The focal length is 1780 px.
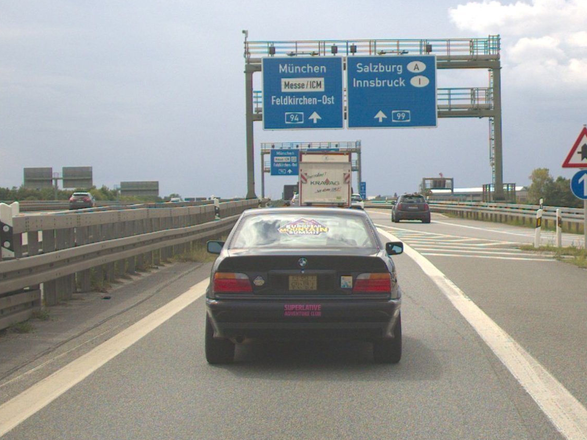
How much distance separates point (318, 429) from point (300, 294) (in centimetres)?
280

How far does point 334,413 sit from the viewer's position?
1210 centimetres

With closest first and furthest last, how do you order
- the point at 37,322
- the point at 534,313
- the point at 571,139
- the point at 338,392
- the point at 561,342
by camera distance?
1. the point at 338,392
2. the point at 561,342
3. the point at 37,322
4. the point at 534,313
5. the point at 571,139

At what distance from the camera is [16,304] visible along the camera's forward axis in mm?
17618

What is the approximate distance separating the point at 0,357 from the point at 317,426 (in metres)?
5.31

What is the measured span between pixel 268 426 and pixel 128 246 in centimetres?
1433

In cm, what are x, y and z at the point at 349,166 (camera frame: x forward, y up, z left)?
(7370, 220, -233)

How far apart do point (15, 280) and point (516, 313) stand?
6541mm

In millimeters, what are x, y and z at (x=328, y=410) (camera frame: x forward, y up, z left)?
(12111, -1291, -237)

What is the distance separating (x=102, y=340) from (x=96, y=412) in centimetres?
571

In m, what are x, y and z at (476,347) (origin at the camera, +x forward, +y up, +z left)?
(16.85, -1.21, -1.74)

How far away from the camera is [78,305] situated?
890 inches

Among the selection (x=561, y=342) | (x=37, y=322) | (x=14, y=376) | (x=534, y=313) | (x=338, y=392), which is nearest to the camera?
(x=338, y=392)

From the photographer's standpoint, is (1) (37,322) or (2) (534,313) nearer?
(1) (37,322)

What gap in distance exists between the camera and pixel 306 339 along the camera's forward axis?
13660 mm

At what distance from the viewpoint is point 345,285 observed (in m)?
13.7

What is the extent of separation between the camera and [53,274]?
1904 cm

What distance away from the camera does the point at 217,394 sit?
13117 millimetres

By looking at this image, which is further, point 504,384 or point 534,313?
point 534,313

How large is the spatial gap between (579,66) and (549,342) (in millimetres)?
26970

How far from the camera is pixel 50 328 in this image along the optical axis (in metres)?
18.7

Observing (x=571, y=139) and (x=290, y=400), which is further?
(x=571, y=139)

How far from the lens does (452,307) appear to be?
2288 cm
